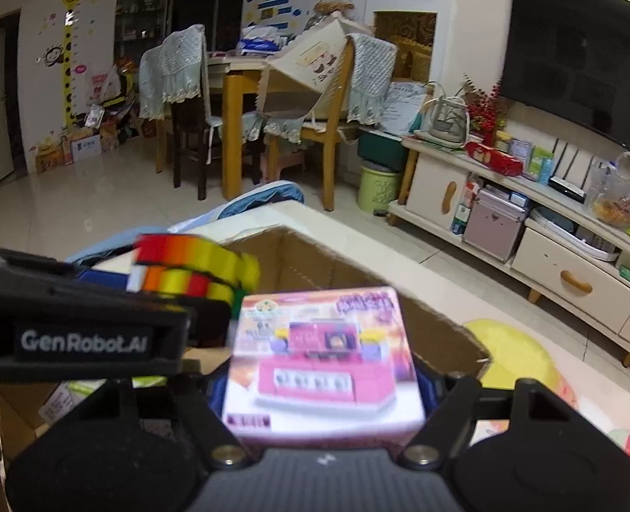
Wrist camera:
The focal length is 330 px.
closer to viewer point (557, 125) vs point (557, 436): point (557, 436)
farther object (point (99, 111) | point (408, 230)): point (99, 111)
distance from camera to point (500, 112): 112.7 cm
